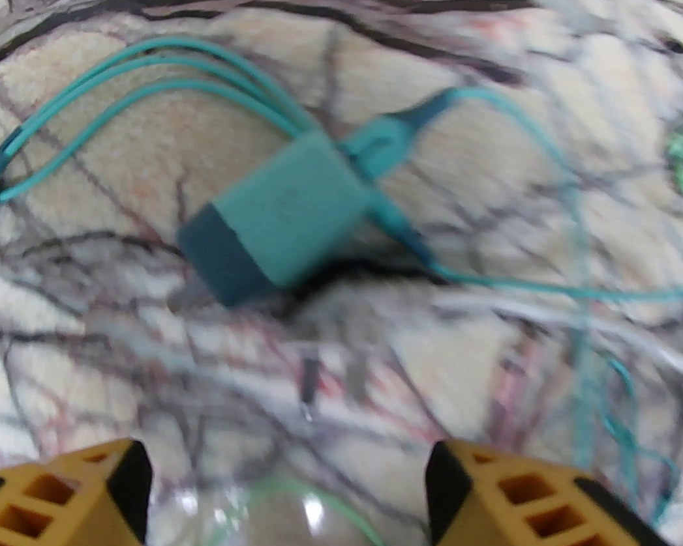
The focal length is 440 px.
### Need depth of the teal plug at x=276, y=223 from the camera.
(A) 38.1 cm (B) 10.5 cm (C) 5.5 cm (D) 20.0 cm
B

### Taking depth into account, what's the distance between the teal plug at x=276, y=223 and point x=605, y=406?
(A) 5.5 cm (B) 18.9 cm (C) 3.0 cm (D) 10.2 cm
B

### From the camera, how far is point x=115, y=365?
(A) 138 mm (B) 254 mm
A

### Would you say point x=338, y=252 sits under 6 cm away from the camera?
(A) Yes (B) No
B

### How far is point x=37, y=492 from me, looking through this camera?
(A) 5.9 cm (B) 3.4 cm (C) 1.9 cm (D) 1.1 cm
A

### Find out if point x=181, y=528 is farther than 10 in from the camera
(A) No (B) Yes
A

